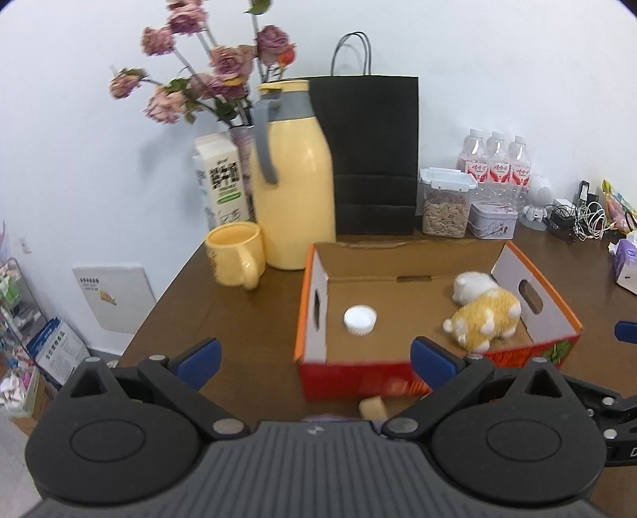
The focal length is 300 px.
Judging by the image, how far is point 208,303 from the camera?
451 mm

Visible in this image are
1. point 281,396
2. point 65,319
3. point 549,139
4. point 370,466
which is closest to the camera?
point 370,466

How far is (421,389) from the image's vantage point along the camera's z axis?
27.3 cm

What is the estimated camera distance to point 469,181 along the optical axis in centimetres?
53.7

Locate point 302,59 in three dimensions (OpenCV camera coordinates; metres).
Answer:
(-0.031, -0.455, 0.543)

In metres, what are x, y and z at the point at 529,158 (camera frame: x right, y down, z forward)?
(0.521, -0.263, 0.554)

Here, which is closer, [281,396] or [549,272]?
[281,396]

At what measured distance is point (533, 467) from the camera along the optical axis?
0.118ft

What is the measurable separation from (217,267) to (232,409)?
0.25m

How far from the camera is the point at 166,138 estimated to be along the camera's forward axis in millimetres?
659

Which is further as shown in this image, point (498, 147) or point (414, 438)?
point (498, 147)

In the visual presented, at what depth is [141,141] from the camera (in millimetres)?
663

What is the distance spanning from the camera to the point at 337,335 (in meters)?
0.38

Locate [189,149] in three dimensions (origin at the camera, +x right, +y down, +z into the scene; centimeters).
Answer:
(-32.5, -29.9, 67.3)

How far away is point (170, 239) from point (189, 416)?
868 millimetres

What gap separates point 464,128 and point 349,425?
72.3 centimetres

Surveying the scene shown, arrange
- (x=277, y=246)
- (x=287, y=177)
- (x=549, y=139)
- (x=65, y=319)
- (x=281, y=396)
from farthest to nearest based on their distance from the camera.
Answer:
(x=65, y=319) → (x=549, y=139) → (x=277, y=246) → (x=287, y=177) → (x=281, y=396)

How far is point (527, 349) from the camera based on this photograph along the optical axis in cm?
23.9

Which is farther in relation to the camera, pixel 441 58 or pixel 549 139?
pixel 549 139

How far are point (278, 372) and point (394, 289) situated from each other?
222 mm

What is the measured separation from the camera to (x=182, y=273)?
20.97 inches

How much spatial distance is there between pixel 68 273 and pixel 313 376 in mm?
1266

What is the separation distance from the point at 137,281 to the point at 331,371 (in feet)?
3.03
